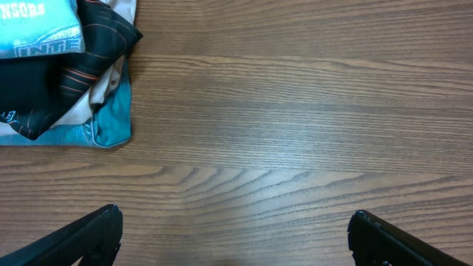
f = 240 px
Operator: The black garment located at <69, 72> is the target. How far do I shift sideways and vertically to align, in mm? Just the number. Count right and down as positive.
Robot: -166, -23
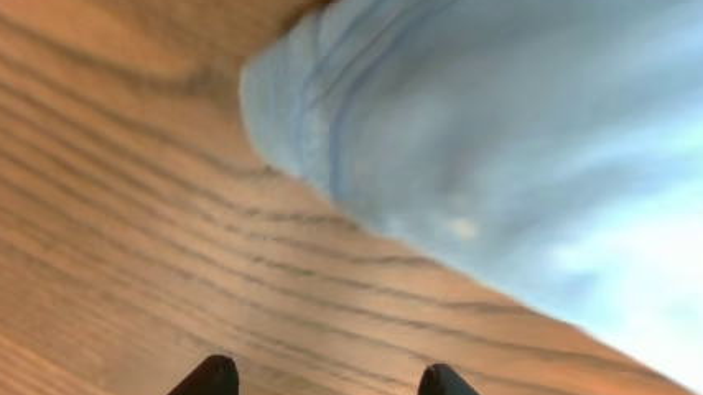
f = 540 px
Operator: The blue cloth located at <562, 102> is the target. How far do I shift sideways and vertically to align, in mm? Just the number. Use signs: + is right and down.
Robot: 52, -39
